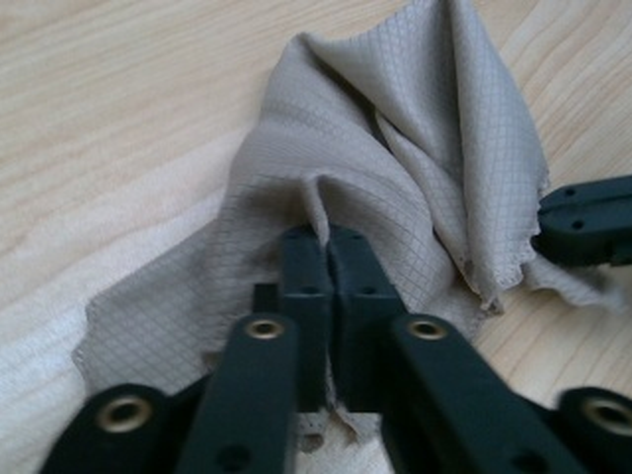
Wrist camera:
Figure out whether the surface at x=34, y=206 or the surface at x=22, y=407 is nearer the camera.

the surface at x=22, y=407

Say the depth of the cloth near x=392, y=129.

around 0.148 metres

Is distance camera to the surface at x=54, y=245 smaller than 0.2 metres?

yes

